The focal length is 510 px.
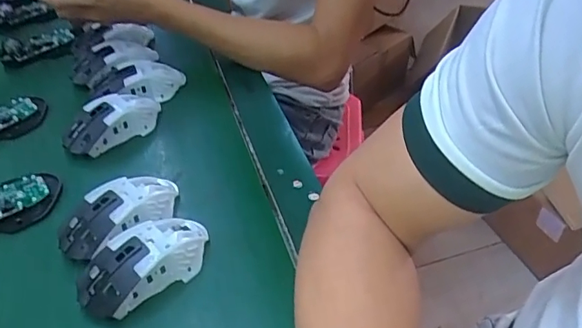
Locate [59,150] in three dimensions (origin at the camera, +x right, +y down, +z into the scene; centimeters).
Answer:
(-25.4, -1.5, 56.1)

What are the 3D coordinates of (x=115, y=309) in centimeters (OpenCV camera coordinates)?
(-13.9, 11.5, 40.4)

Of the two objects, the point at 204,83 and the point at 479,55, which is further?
the point at 204,83

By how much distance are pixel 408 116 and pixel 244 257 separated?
0.207 m

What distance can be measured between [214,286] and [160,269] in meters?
0.048

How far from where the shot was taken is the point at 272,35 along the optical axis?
2.125ft

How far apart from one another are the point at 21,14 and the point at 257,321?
26.64 inches

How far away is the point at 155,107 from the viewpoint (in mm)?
609

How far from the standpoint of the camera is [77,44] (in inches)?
28.17

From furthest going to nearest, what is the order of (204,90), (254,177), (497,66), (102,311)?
(204,90) > (254,177) > (102,311) > (497,66)

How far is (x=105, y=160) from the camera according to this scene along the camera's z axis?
550 mm

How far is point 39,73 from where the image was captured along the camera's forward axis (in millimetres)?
685

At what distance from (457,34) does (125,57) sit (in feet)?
4.671

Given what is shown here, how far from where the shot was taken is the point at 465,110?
0.964ft

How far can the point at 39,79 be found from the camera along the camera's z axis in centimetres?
68.2

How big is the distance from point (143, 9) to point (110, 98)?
0.474ft

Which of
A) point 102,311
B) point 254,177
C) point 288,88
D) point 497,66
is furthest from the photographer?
point 288,88

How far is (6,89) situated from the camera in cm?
69.8

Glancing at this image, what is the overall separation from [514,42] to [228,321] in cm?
29.4

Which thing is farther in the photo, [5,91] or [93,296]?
[5,91]

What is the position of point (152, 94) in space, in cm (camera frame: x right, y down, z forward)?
(-16.7, -8.4, 61.9)

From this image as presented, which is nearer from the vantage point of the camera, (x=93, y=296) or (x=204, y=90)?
(x=93, y=296)

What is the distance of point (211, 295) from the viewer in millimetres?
431
